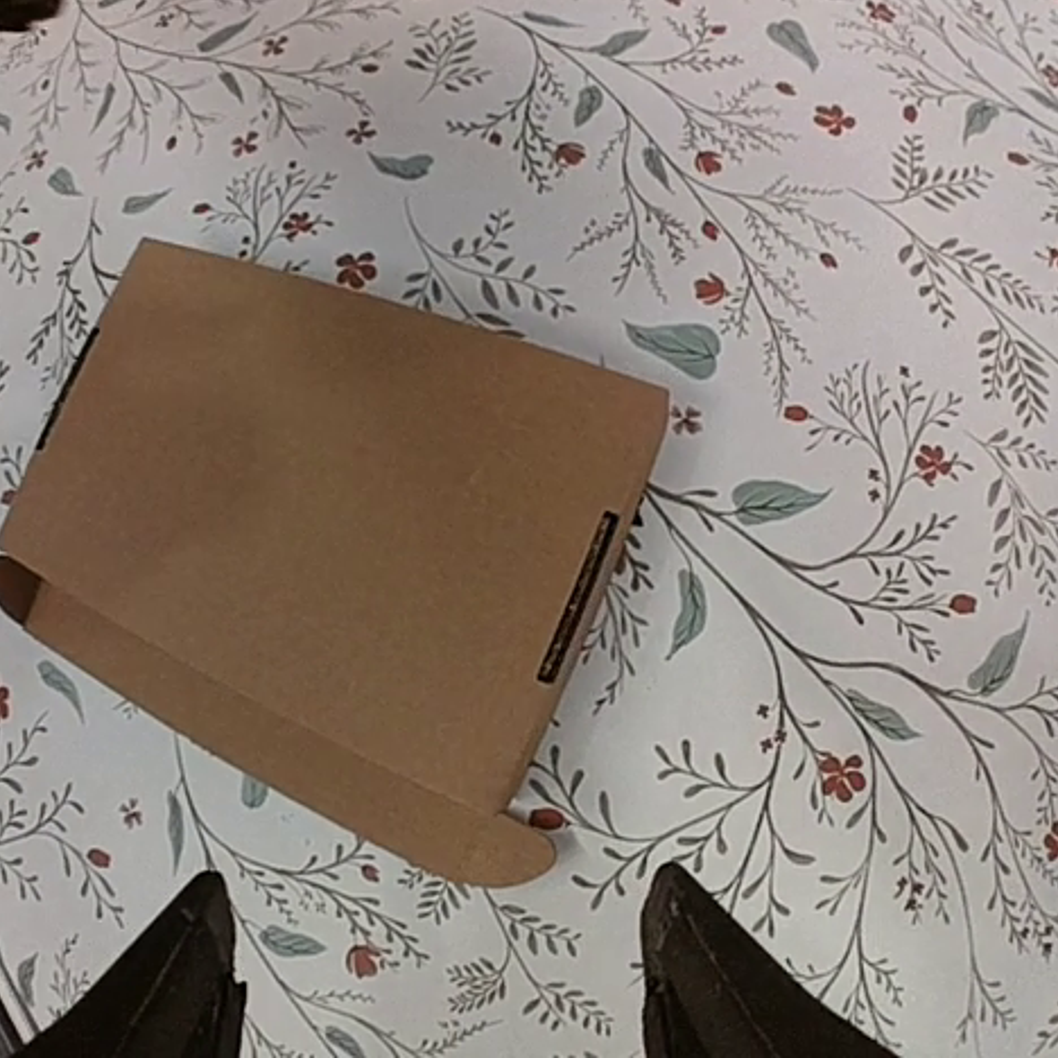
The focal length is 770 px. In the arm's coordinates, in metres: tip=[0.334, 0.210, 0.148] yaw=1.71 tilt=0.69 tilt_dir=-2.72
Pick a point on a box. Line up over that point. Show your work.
Box: at (322, 516)
Going straight down, the gripper lands at: (537, 778)
Error right in the image ≈ -0.057 m
Error up in the image ≈ 0.080 m
Image right, in the arm's axes = (cos(yaw), sin(yaw)) = (cos(1.71), sin(1.71)) = (-0.139, 0.990)
Image up, in the arm's axes = (-sin(yaw), cos(yaw)) = (-0.990, -0.139)
Move = error right * image right + error up * image up = -0.057 * (-0.139, 0.990) + 0.080 * (-0.990, -0.139) = (-0.071, -0.068) m
Target = tip + move = (0.334, 0.210) + (-0.071, -0.068) = (0.263, 0.142) m
Distance to move = sqrt((-0.071)^2 + (-0.068)^2) = 0.098 m
Lined up before the move (within 0.02 m)? 0.098 >= 0.02, so no
